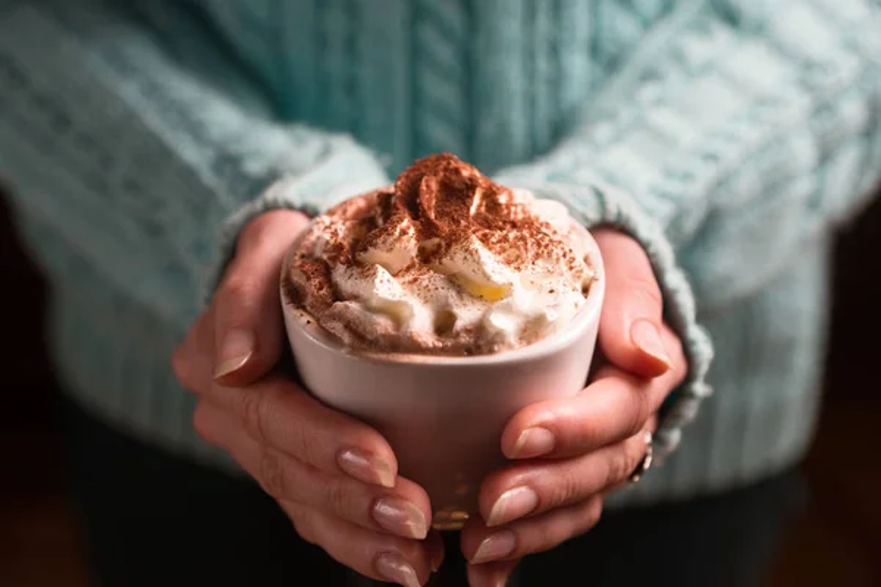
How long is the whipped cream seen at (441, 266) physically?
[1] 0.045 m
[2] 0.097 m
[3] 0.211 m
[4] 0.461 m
2
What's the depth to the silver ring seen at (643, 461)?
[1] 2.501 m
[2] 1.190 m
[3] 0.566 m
3
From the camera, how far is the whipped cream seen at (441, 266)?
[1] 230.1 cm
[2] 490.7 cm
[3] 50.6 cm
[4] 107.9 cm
3
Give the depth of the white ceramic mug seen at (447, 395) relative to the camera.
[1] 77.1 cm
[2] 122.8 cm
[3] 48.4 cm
3
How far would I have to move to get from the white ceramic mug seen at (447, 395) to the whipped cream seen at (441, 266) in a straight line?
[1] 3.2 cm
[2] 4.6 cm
2
